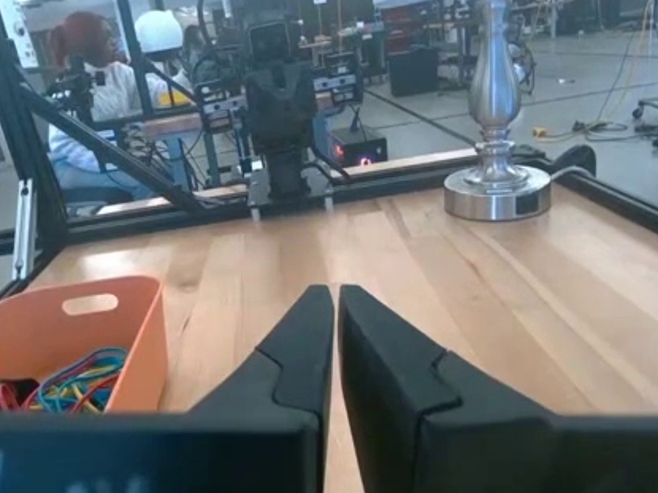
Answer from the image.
[request] In the actual world, point <367, 321> is how far from point <554, 355>, in cm? Leave out the unit.
[reply] 34.6
[request] Find the depth of point <576, 254>. In cm, please. Leave out the unit.
[reply] 54.6
[request] From the camera's viewpoint, is point <493, 184> closer in than point <619, 113>? Yes or no?
[reply] yes
[request] Give me the depth of point <455, 129>. In cm, please. Leave out the unit.
[reply] 339.6
[request] How far would I have to move to get from point <619, 113> to point <374, 476> in a straight line, in cm? Leave out the unit.
[reply] 391.8
[request] How far away does point <374, 476> sit from the point where this was shot, in cm? Leave out the unit.
[reply] 8.5
[request] does point <554, 355> sit closer to the lens than point <367, 321> does
Yes or no?
[reply] no
